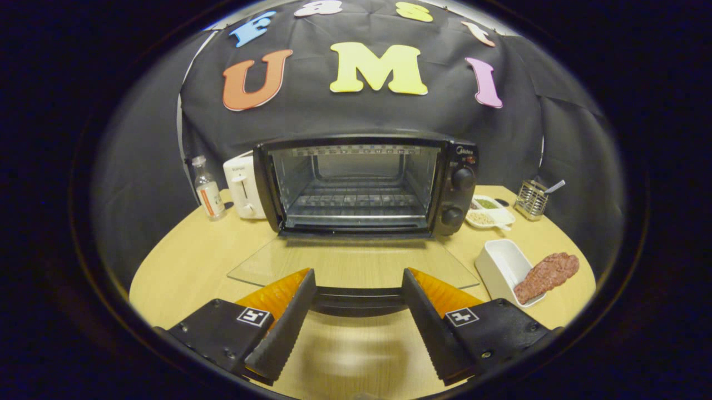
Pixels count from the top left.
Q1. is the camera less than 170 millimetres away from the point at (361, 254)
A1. no

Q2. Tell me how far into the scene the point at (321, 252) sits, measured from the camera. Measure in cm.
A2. The point at (321, 252) sits about 28.9 centimetres away.

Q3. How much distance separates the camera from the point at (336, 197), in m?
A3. 0.382 metres or so.

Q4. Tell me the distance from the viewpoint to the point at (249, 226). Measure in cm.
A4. Its depth is about 35.2 centimetres.

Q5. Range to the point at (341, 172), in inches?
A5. I'd say 18.7 inches.

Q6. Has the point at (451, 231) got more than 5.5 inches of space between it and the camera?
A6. yes

